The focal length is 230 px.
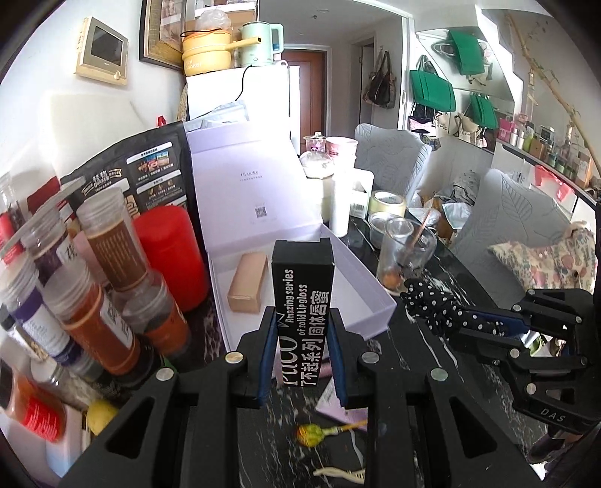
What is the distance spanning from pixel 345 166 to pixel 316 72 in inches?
143.00

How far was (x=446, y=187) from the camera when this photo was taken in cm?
174.4

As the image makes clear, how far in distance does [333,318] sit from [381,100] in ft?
7.69

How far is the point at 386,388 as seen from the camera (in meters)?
0.06

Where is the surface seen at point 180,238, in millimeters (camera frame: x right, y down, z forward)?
(-160, -22, 281)

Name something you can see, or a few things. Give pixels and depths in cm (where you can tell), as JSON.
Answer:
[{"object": "red canister", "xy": [173, 255], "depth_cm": 27.6}, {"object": "gold carton", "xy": [246, 283], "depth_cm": 33.6}, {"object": "open white gift box", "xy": [371, 285], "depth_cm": 33.0}, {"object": "lollipop", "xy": [311, 435], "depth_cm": 18.4}, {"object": "tall black lip-gloss box", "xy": [302, 296], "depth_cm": 9.8}, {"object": "comb", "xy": [346, 475]}]

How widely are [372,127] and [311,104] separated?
3140mm

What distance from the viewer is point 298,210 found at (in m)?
0.43

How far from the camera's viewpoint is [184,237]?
0.951 ft

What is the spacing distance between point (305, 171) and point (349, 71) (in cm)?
318.3

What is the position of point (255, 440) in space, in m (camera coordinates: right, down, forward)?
(-0.050, 0.211, 0.194)

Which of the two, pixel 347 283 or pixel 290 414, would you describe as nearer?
pixel 290 414

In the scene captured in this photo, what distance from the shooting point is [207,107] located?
0.80m

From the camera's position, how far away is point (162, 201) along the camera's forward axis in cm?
34.0

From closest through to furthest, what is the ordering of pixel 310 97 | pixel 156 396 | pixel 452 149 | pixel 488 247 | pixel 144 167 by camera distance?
pixel 156 396 < pixel 144 167 < pixel 488 247 < pixel 452 149 < pixel 310 97

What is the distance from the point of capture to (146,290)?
0.22 metres

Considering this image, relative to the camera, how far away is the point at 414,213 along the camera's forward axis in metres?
1.79

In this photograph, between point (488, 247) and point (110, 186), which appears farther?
point (488, 247)
